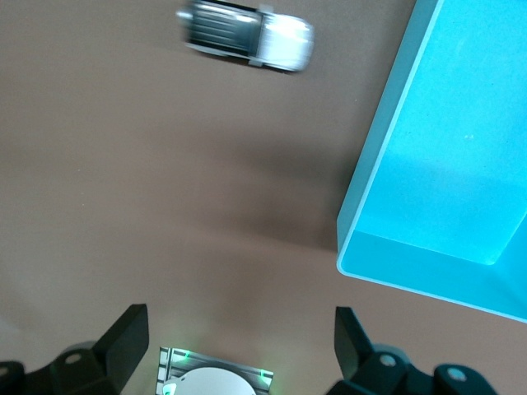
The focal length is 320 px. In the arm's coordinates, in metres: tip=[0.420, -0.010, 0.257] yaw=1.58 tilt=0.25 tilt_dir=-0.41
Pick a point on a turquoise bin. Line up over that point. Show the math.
Turquoise bin: at (432, 222)
Going straight down, the gripper lands at: (275, 177)
Offset right in the picture: about 0.203 m
Offset up in the picture: about -0.057 m
Picture right, in the arm's axes = (cos(yaw), sin(yaw)) = (cos(1.58), sin(1.58)) = (-0.009, 1.000)
Picture up, in the arm's axes = (-sin(yaw), cos(yaw)) = (-1.000, -0.009)
Move = offset right * picture right + offset up * picture up = 0.203 * (-0.009, 1.000) + (-0.057) * (-1.000, -0.009) = (0.055, 0.204) m
New position = tip + move = (0.420, -0.010) + (0.055, 0.204) = (0.475, 0.194) m
Distance to move = sqrt(0.055^2 + 0.204^2) = 0.211 m
Lined up already (within 0.02 m)? 0.211 >= 0.02, so no
